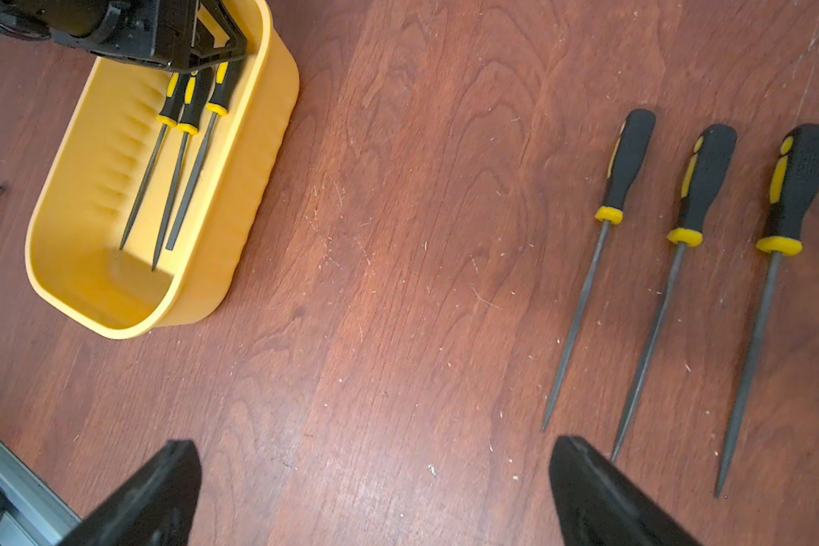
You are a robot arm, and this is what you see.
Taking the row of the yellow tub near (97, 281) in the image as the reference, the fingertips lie below it.
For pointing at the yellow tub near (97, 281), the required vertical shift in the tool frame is down.
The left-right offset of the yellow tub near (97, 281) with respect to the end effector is 23.2 cm to the left.
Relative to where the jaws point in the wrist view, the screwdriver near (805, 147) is 3.8 cm up.
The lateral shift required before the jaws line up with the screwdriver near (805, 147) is 20.5 cm to the right.
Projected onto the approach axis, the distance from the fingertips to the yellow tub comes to 21.4 cm.
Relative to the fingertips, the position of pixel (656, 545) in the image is lower.
